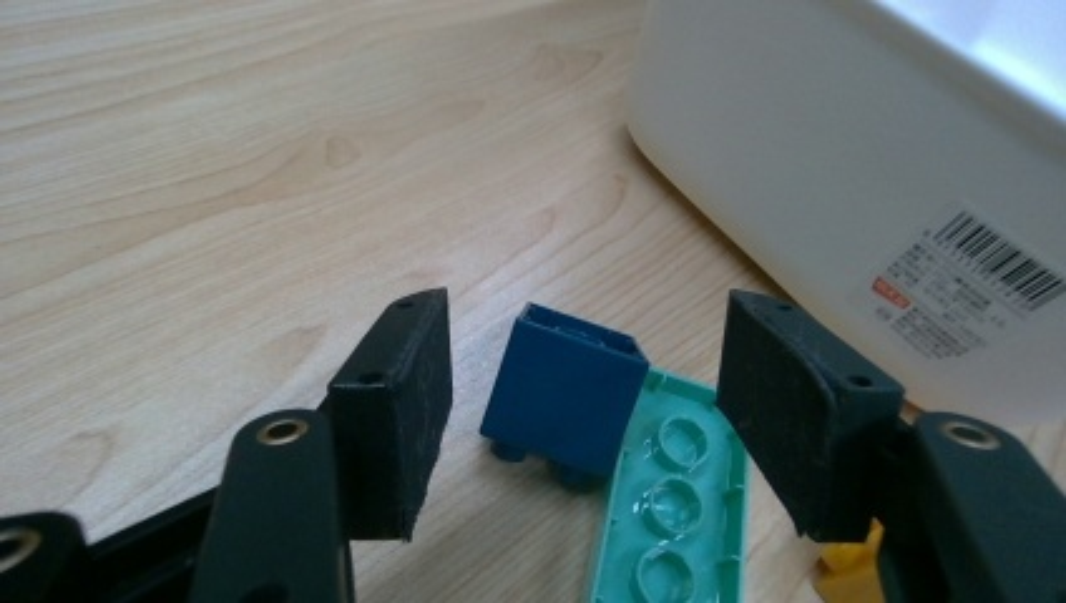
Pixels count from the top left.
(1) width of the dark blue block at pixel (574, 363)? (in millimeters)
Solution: 30 mm
